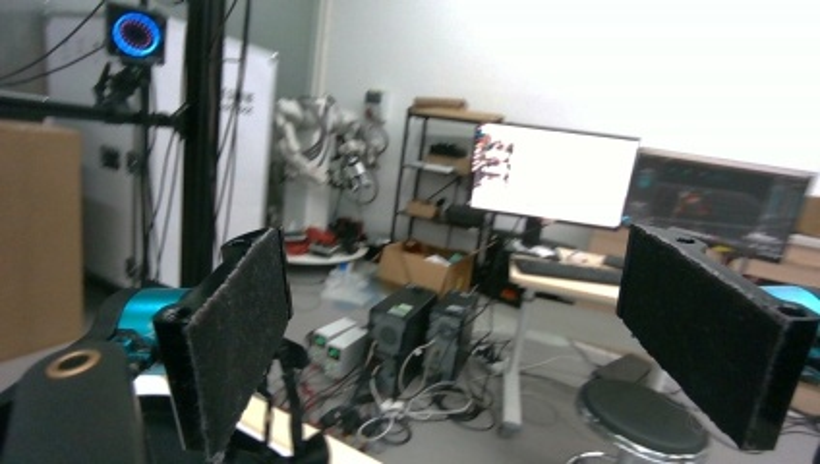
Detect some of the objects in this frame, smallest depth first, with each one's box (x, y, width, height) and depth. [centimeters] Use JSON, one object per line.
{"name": "black round stool", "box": [567, 379, 143, 85], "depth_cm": 107.6}
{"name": "white desk", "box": [499, 259, 120, 178], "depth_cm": 137.7}
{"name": "black keyboard", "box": [514, 259, 109, 25], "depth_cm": 150.8}
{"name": "computer monitor", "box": [625, 147, 189, 114], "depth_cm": 153.4}
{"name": "brown cardboard panel", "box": [0, 122, 83, 238], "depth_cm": 165.3}
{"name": "black power supply box", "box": [367, 286, 70, 110], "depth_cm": 169.2}
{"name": "computer monitor", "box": [470, 124, 170, 104], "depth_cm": 169.4}
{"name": "brown cardboard panel", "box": [797, 197, 23, 39], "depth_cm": 201.4}
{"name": "brown cardboard panel", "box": [588, 228, 41, 29], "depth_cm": 240.3}
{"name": "open cardboard box", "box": [379, 240, 95, 56], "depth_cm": 283.9}
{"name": "black metal shelf", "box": [391, 108, 112, 141], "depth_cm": 365.7}

